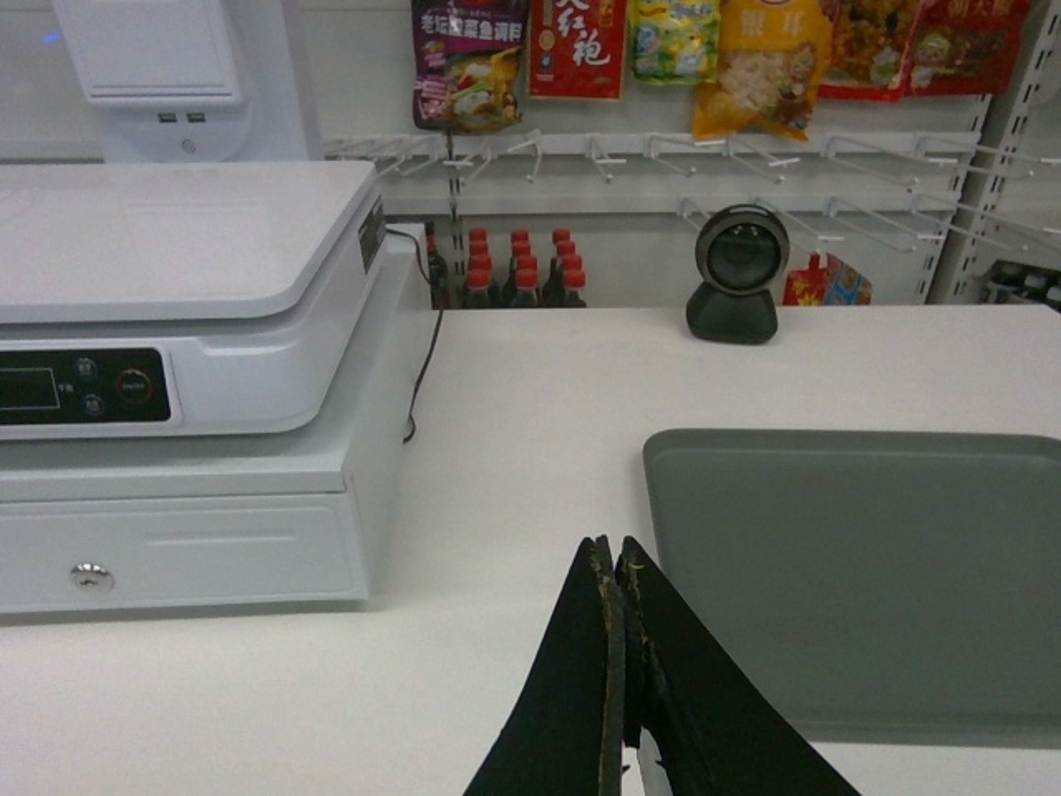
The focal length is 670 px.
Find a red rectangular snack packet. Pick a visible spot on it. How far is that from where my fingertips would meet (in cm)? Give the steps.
Where the fingertips would meet: at (604, 564), depth ≈ 10.0 cm
Red rectangular snack packet: at (577, 47), depth ≈ 97.1 cm
Ahead = object depth − fingertip depth = 97.1 − 10.0 = 87.1 cm
Right of the fingertips ≈ 3.8 cm
Down from the fingertips ≈ -55.7 cm
Total distance = √(ahead² + right² + down²) = √(87.1² + 3.8² + (-55.7)²) = 103.5 cm
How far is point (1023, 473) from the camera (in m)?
0.50
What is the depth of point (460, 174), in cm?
108.7
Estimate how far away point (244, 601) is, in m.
0.37
